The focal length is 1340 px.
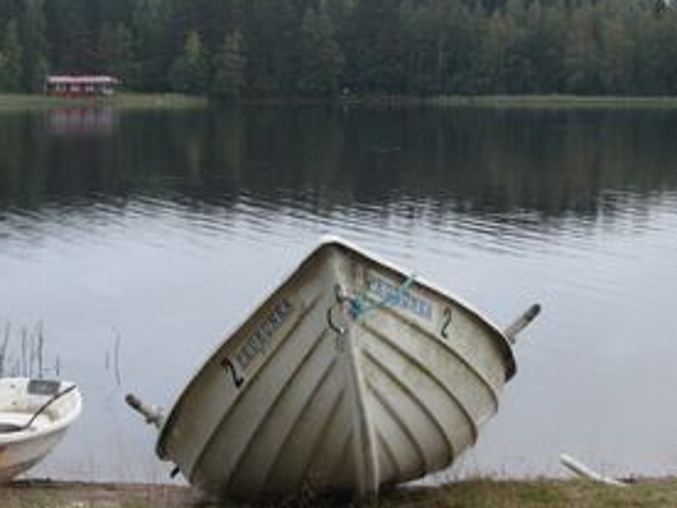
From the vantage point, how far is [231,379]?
9475 mm

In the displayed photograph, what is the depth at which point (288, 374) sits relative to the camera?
9235mm

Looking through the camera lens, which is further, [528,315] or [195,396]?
[528,315]

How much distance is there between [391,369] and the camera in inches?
370

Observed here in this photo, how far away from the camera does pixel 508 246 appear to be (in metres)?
36.5

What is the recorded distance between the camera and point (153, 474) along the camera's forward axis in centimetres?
1561

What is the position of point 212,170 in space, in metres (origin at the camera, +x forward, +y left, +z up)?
(59.61, 5.64, 3.72)

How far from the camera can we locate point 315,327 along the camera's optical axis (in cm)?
901

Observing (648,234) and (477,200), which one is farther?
(477,200)

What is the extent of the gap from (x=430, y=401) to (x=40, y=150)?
6420 centimetres

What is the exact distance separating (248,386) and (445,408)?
1.53 metres

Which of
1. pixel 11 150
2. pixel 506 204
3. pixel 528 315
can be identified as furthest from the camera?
pixel 11 150

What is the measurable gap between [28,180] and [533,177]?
68.9 feet

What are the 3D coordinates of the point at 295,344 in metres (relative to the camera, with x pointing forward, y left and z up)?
(9.12, 0.29, -0.61)

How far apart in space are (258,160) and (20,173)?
12238 mm

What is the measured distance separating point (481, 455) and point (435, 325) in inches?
307

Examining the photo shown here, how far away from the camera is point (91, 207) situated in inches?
1775

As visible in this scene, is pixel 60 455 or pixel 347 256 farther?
pixel 60 455

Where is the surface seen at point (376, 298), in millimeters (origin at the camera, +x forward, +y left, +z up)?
(9032, -253, -294)

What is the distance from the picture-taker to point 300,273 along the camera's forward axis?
8.83 metres

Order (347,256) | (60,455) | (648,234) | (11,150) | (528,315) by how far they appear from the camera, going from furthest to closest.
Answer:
(11,150), (648,234), (60,455), (528,315), (347,256)

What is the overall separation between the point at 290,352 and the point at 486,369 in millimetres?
1833

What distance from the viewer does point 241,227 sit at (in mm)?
40655
